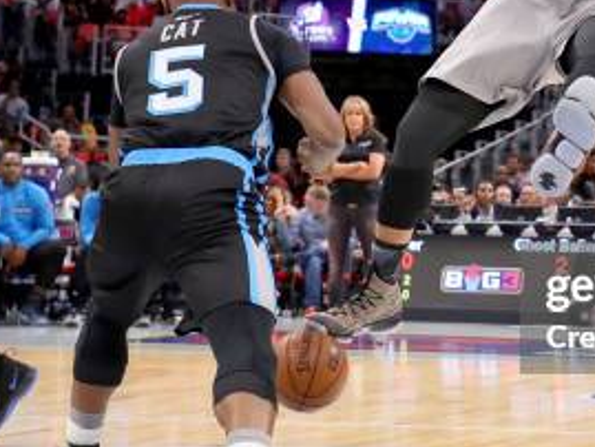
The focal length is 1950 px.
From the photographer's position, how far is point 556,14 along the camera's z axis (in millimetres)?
6100

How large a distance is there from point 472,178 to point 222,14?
15535 mm

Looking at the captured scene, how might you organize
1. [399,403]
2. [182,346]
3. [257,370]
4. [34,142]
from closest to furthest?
[257,370]
[399,403]
[182,346]
[34,142]

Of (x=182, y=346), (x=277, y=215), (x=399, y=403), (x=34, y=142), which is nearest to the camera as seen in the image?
(x=399, y=403)

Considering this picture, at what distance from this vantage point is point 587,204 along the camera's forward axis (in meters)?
16.2

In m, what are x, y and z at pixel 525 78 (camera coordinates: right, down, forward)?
(0.71, -0.45, 6.09)

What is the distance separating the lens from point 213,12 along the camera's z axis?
5.79 metres

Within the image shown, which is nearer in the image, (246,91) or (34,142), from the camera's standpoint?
(246,91)

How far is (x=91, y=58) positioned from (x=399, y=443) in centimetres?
1560

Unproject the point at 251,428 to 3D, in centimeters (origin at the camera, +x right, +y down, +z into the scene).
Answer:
(-13, 56, 535)

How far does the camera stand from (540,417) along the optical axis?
9591mm

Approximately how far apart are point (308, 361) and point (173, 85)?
3.62 ft

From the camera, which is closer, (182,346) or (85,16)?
(182,346)

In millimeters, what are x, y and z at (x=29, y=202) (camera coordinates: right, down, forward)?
(-2211, -176, 16295)

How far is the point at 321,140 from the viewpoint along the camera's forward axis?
5589mm

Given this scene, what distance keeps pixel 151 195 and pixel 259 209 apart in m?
0.36

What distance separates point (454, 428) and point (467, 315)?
7250 millimetres

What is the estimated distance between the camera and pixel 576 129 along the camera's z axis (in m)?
5.51

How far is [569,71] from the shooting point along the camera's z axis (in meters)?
6.05

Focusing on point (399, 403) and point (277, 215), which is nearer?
point (399, 403)

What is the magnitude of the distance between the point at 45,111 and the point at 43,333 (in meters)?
7.64

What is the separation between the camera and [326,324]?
20.3 ft

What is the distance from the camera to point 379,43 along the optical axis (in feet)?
81.0
